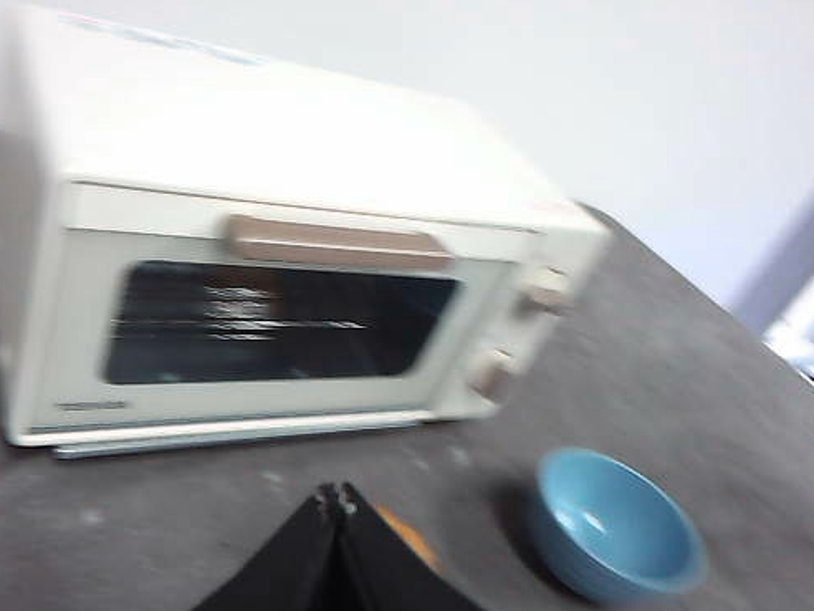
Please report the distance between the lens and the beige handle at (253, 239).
Looks like 36.3 centimetres.
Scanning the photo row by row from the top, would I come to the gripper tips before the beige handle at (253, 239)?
No.
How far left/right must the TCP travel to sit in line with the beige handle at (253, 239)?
It comes to 4.0 centimetres left.
